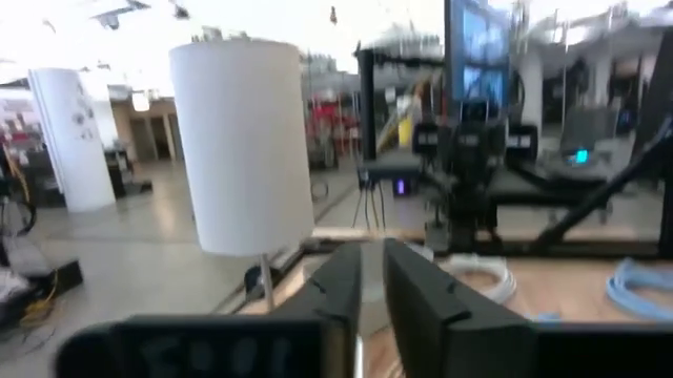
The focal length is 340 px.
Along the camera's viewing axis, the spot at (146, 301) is 220 centimeters out.
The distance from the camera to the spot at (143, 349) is 4 centimeters.
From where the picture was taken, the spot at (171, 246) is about 306 centimeters away.
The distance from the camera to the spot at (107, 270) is 273 centimeters.
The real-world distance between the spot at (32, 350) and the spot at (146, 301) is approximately 60 centimeters.
